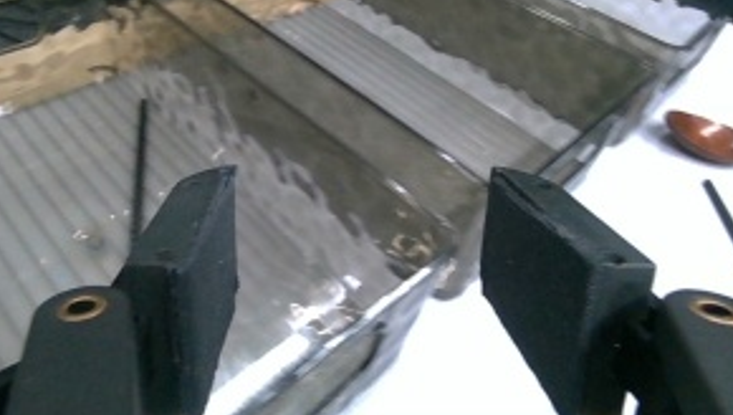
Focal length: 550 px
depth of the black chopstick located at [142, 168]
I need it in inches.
~11.1 in
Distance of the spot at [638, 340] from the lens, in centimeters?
~7.3 cm
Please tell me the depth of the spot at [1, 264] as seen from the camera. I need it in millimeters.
~232 mm
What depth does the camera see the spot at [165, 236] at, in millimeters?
~77 mm
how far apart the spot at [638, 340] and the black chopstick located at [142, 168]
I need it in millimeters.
~262 mm
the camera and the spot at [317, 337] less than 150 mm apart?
No
